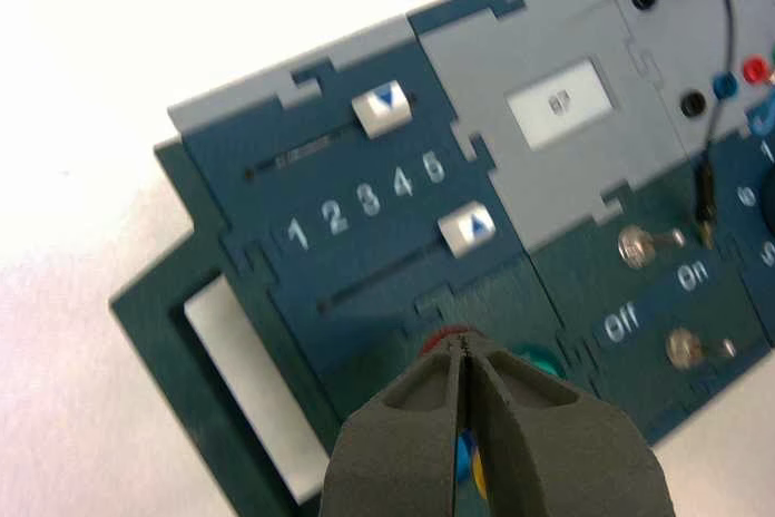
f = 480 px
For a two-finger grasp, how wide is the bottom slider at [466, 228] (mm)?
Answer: Looks like 21mm.
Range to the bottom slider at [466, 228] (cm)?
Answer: It's about 19.6cm away.
